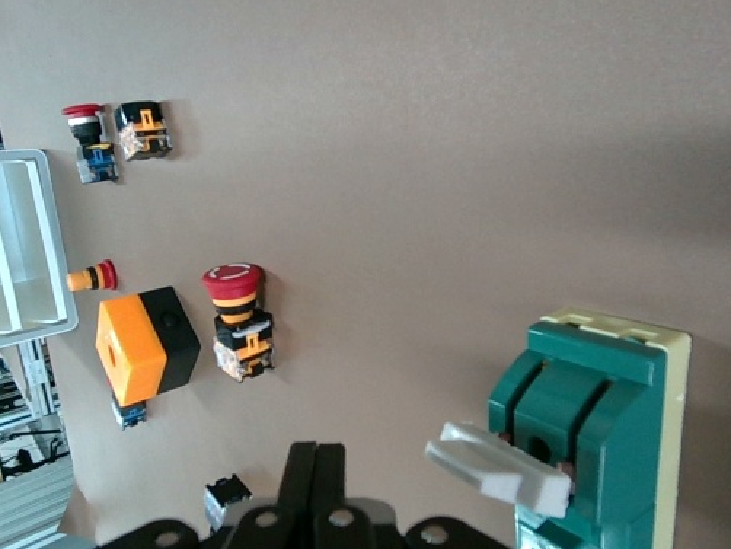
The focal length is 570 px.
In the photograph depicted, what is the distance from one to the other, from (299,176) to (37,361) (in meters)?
1.72

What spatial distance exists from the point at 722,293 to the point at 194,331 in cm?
42.6

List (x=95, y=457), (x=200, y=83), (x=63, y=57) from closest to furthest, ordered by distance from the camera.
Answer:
(x=200, y=83)
(x=63, y=57)
(x=95, y=457)

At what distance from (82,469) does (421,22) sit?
123.3cm

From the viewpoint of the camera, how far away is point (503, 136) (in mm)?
213

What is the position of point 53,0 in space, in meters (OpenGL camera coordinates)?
(-0.352, 0.308, -0.623)

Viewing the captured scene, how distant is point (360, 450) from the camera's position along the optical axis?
33.4 cm

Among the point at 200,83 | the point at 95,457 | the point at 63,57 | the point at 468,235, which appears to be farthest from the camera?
the point at 95,457

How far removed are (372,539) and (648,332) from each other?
0.12 meters

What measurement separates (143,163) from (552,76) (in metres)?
0.41

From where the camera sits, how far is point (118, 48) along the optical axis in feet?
1.64

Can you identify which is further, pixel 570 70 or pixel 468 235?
pixel 468 235

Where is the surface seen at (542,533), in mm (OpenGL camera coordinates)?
(60, -87, -189)

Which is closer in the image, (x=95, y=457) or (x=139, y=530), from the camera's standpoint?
(x=139, y=530)

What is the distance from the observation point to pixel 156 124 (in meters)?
0.44

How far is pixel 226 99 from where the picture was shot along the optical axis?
36.7 centimetres

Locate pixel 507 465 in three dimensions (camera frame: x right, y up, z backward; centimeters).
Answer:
(3.8, -5.1, -15.0)

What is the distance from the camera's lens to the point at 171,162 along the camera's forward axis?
18.11 inches

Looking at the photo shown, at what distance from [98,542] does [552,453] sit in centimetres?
133.4

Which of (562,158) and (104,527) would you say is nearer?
(562,158)

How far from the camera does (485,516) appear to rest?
10.35 inches

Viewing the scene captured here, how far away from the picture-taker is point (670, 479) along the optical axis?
0.601 feet

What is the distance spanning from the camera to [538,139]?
0.662 feet
